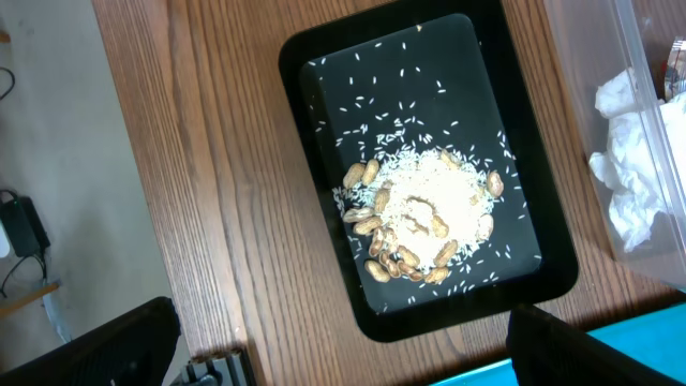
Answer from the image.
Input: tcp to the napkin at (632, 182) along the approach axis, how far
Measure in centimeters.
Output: About 17.7 cm.
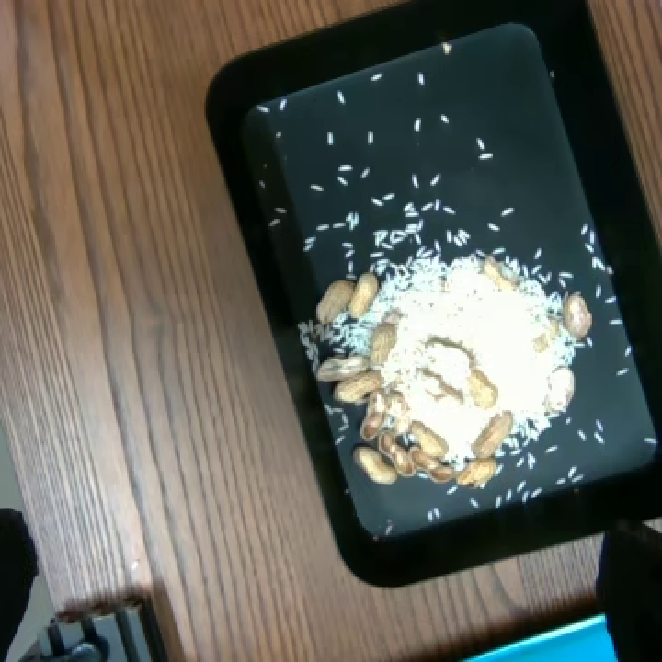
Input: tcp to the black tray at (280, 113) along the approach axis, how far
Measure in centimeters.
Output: About 27.4 cm.
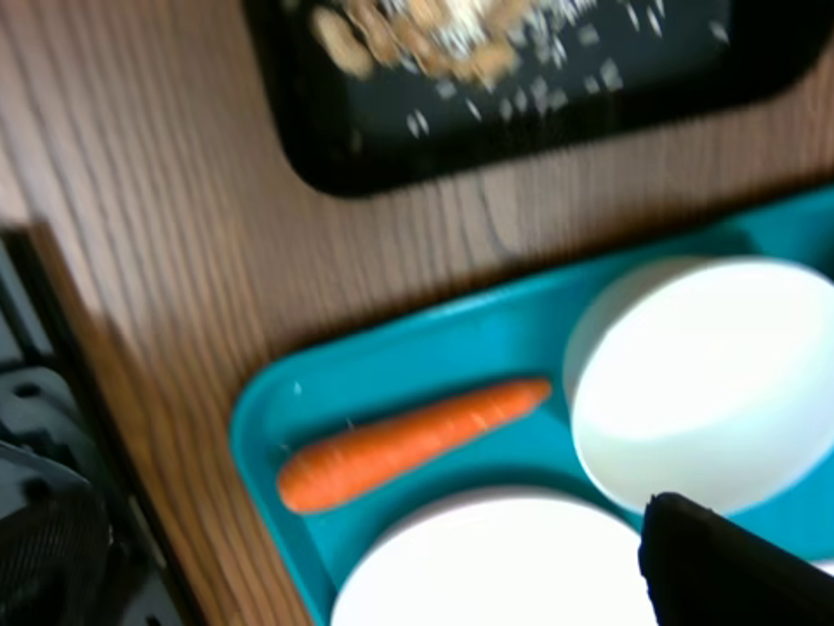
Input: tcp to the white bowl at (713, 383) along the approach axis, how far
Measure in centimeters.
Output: About 16.1 cm.
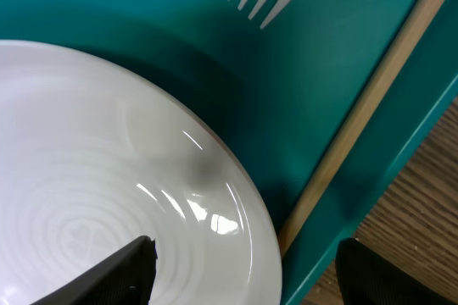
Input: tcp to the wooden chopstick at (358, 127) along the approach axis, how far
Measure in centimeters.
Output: About 3.1 cm.
